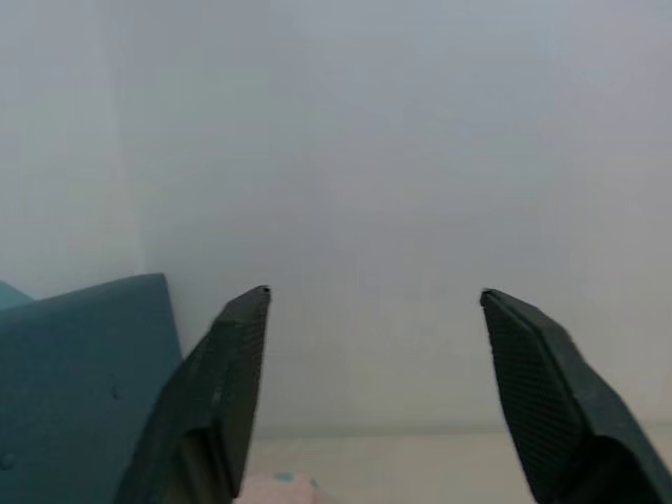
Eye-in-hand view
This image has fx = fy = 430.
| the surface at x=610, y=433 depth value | 0.064 m |
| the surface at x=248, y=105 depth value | 0.869 m |
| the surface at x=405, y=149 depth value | 0.841 m |
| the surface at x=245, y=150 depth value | 0.878 m |
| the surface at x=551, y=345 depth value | 0.078 m |
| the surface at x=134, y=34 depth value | 0.884 m |
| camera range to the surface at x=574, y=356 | 0.077 m |
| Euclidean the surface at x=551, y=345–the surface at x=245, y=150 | 0.859 m |
